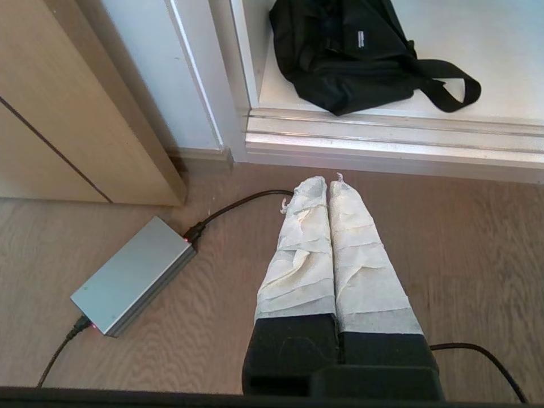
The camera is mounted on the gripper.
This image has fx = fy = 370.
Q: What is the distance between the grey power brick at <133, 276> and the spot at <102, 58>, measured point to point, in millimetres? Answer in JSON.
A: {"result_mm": 396}
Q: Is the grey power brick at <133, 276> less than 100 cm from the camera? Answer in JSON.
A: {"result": true}
